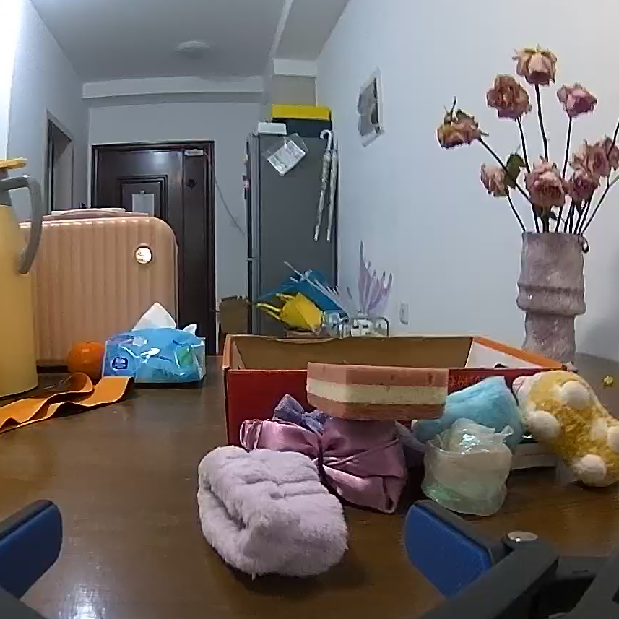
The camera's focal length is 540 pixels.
1. If the robot picked up the lilac cloth at (267, 514), would it need to carry it left or right to reach the blue tissue pack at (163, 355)?
left
2. For the light blue plush toy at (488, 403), the stationary target, which direction must the red cardboard box at (256, 381) be moved horizontally in the image?
right
3. With respect to the red cardboard box at (256, 381), where is the lilac cloth at (267, 514) in depth from the camera: closer or farther?
closer
4. To get the lilac cloth at (267, 514) over to the blue tissue pack, would it have to move closer to the camera or farther from the camera?
farther
5. Ignoring left and right, is the red cardboard box at (256, 381) up or down from the lilac cloth at (267, 514) in the picture?
up
6. The light blue plush toy doesn't move, so does the blue tissue pack have to travel farther from the camera or closer to the camera to get to it?
closer
7. To reach the lilac cloth at (267, 514), which vertical direction in the picture must the light blue plush toy travel?
down
